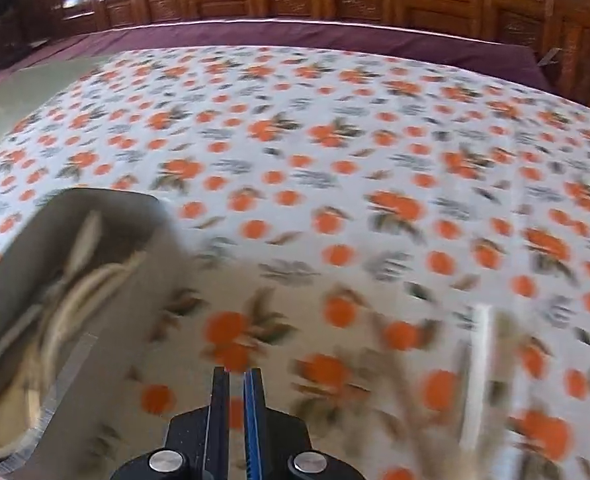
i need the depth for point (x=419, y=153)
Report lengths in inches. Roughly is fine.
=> roughly 15 in
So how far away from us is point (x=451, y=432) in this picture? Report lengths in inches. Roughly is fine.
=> roughly 8 in
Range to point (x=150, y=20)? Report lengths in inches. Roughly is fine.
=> roughly 52 in
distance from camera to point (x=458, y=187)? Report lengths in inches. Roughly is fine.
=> roughly 14 in
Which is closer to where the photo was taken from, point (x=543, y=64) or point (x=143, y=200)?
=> point (x=143, y=200)
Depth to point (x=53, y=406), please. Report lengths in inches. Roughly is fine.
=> roughly 6 in
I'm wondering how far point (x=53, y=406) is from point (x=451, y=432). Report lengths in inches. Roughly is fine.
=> roughly 8 in
